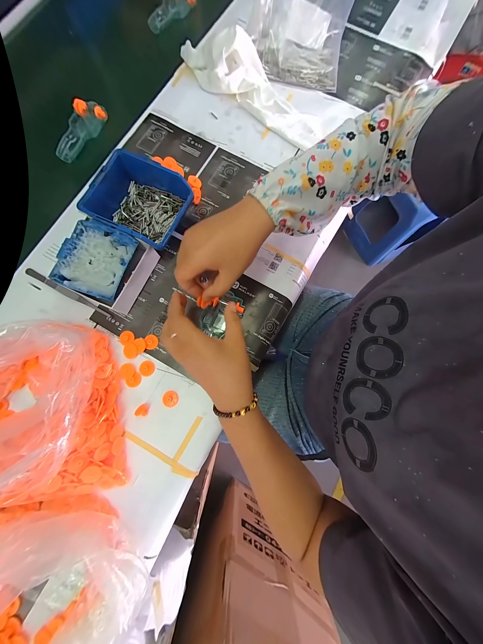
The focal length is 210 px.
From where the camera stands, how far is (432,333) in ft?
0.520

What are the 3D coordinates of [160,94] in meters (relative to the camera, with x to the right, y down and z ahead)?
(-0.150, -0.423, 0.384)

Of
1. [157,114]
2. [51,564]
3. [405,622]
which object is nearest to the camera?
[405,622]

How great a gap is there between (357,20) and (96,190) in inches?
25.48

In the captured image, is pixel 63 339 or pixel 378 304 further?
pixel 63 339

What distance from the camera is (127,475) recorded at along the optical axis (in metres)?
0.275

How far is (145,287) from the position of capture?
1.078 ft

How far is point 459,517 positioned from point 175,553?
43.8 centimetres

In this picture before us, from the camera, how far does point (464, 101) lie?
0.560 feet

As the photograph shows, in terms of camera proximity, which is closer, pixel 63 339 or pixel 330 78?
pixel 63 339

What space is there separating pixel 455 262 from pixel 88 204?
421 mm

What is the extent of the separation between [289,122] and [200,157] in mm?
177

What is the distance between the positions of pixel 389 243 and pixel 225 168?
97.2 centimetres

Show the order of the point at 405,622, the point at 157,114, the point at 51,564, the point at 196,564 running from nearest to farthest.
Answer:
the point at 405,622, the point at 51,564, the point at 157,114, the point at 196,564

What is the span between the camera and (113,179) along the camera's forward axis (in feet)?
1.023

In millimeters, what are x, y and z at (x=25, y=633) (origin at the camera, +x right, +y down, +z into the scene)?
(-254, 365, 243)

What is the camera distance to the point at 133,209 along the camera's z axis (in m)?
0.336

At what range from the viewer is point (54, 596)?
254mm

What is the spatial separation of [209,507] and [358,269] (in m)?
1.223

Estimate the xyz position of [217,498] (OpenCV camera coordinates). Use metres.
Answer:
(-0.093, 0.675, 0.792)

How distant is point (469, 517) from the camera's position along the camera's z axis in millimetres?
114

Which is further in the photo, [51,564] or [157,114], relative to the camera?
[157,114]

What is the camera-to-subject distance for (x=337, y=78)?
1.298 ft
